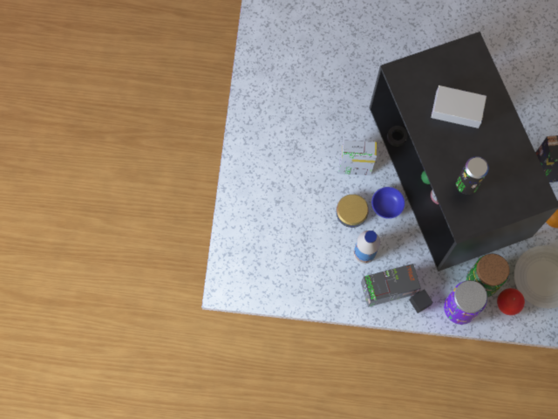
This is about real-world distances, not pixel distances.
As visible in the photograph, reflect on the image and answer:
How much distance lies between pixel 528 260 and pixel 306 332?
94.3cm

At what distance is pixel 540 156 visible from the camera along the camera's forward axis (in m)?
2.922

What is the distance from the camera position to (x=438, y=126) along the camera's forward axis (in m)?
2.752

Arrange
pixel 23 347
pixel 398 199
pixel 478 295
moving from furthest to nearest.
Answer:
pixel 23 347 > pixel 398 199 > pixel 478 295

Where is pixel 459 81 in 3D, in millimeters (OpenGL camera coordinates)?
(445, 316, -2786)

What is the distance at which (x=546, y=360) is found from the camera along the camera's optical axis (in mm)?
3645

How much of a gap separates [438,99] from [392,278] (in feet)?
1.549

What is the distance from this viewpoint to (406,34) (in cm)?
313.4

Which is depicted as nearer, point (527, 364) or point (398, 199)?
point (398, 199)

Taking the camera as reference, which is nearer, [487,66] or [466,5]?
[487,66]

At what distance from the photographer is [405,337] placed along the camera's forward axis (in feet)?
11.998

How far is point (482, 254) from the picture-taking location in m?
2.945

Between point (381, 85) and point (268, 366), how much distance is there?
112.5cm

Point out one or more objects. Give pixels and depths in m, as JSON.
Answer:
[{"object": "box", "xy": [357, 157], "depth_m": 2.880}, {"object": "can", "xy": [472, 175], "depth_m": 2.578}]

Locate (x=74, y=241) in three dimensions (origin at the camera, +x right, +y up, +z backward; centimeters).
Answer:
(-67.6, -10.5, -372.6)

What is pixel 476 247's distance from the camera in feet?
9.229

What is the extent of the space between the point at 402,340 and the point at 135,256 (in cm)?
91.5

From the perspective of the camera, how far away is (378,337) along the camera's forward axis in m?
3.655
